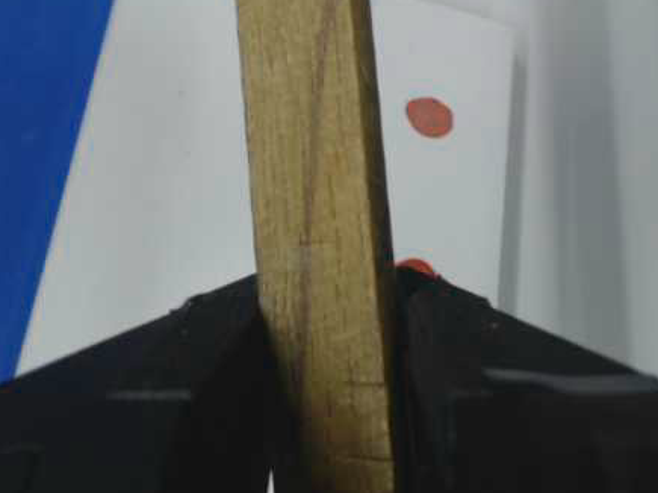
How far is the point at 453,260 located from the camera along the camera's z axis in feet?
1.036

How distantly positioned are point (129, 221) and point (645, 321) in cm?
17.9

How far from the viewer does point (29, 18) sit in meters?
0.333

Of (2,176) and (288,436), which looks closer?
(288,436)

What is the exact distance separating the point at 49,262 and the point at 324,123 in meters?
0.199

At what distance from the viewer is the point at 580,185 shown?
35.8 cm

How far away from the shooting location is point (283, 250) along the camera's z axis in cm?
12.5

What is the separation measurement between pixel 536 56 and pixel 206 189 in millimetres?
142

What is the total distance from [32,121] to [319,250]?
221mm

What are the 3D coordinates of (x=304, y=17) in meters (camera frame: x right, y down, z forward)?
(-0.003, -0.029, 0.125)

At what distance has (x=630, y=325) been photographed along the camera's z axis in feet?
1.113

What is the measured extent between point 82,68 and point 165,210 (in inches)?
2.29

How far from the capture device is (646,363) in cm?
33.5

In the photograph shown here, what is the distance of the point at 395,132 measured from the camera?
0.330 m

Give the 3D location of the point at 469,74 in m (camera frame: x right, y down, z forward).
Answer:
(0.050, -0.061, 0.349)

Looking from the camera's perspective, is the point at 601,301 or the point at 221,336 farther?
the point at 601,301

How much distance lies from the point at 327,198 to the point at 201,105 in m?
0.219

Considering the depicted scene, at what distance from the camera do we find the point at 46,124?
319mm

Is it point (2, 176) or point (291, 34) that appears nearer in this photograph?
point (291, 34)

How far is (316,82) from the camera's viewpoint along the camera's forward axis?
0.407 ft

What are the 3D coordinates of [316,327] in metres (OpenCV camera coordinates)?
(-0.001, 0.010, 0.123)
